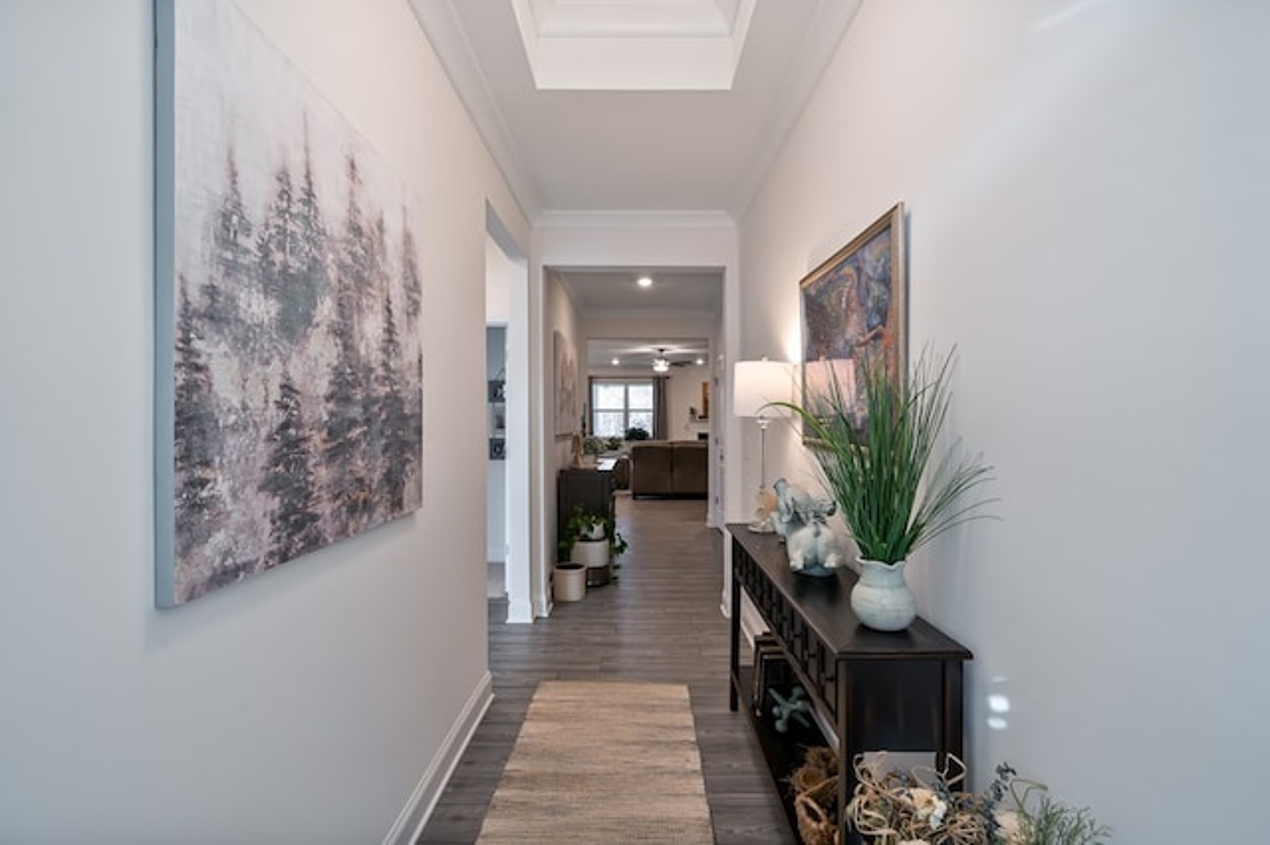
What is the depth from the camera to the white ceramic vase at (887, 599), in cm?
138.4
